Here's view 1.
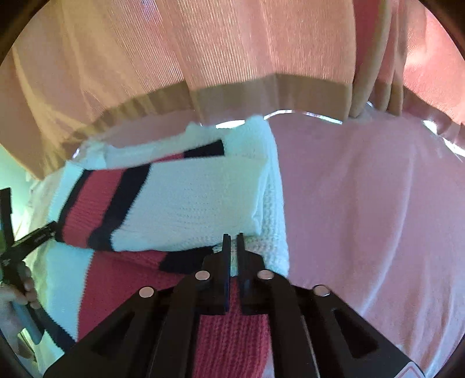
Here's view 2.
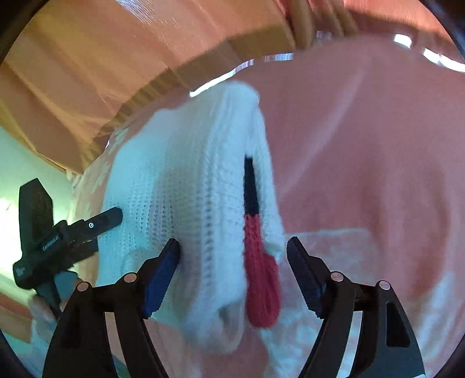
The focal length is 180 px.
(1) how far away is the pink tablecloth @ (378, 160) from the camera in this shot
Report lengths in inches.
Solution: 5.0 inches.
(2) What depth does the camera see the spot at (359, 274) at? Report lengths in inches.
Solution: 4.0 inches.
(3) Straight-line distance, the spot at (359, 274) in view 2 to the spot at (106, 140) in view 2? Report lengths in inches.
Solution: 29.1 inches.
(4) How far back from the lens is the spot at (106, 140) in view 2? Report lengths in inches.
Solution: 20.2 inches.
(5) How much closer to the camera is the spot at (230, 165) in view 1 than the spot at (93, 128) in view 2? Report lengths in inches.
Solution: 10.4 inches.
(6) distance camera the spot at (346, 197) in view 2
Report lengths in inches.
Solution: 5.2 inches.
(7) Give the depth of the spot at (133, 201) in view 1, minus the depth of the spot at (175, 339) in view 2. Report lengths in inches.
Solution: 2.2 inches.
